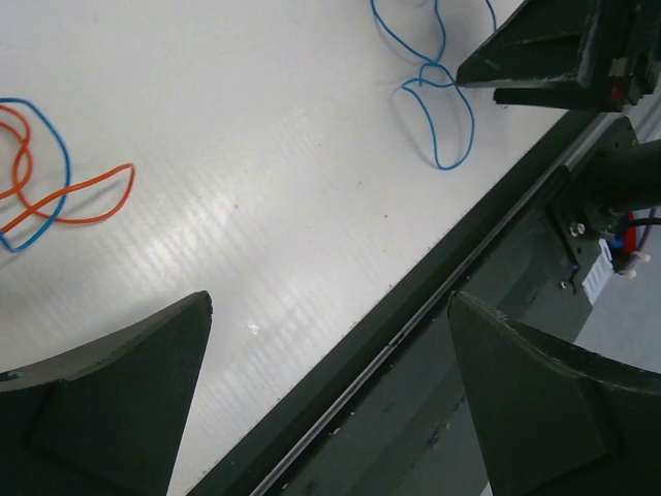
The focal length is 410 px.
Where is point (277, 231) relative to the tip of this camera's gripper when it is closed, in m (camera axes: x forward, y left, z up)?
(0.081, 0.030, 0.030)

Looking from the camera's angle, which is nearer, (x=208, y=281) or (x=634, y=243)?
(x=208, y=281)

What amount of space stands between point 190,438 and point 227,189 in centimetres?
12.8

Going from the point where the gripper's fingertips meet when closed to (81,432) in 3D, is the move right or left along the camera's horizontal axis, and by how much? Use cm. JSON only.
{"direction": "left", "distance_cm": 4.4}

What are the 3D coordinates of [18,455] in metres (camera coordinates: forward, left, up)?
(0.060, 0.047, -0.030)

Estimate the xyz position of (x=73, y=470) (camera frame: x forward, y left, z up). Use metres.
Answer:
(0.072, 0.047, -0.039)

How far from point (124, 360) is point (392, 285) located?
20.3cm

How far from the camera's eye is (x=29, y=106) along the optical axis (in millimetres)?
172

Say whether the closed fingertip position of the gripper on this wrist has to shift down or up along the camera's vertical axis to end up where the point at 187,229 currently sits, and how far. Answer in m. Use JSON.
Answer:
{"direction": "up", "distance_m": 0.030}

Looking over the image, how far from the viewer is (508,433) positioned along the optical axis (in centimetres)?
9.8

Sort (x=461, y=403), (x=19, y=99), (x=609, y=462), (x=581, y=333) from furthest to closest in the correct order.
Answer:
(x=581, y=333) → (x=461, y=403) → (x=19, y=99) → (x=609, y=462)

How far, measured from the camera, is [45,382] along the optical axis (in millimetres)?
68

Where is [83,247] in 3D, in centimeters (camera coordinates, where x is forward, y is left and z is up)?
(18.0, 11.2, 0.3)

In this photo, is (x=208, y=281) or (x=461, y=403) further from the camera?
(x=461, y=403)

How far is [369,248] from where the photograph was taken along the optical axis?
26.4 cm

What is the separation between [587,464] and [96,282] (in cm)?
18.9

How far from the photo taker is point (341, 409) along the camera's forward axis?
0.247 m

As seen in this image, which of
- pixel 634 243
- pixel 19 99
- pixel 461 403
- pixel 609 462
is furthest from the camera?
pixel 634 243

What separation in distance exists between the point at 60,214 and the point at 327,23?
19.3 centimetres

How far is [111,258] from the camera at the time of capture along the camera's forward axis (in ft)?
0.607

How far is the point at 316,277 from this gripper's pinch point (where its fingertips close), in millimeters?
93

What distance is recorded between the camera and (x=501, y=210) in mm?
343

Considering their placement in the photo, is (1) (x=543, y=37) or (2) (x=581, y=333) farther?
(2) (x=581, y=333)

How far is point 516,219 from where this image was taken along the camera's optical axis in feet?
1.142

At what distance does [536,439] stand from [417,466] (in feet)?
0.684

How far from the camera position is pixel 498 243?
0.332 meters

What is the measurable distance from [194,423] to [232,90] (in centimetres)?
17.6
